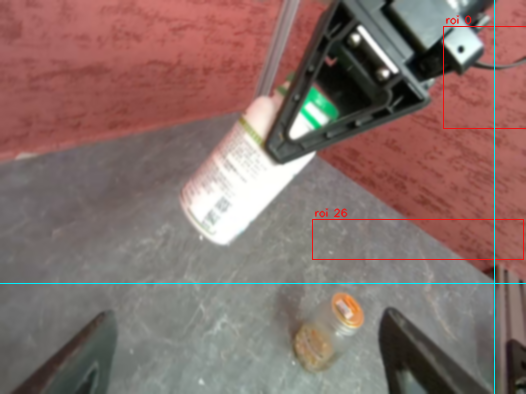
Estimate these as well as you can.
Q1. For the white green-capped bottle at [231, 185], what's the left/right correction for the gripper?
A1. 8 millimeters to the left

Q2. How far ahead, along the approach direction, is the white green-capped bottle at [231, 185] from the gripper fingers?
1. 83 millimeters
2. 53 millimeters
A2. 1

